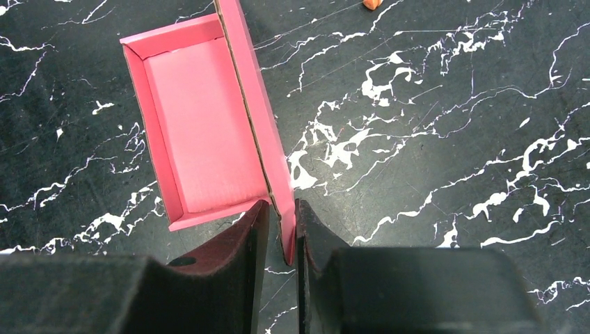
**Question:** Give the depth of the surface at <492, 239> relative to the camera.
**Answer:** Approximately 22.0 cm.

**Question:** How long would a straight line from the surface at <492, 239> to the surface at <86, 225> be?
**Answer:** Around 29.2 cm, point to point.

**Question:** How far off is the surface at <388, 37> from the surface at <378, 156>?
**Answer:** I'd say 8.9 cm.

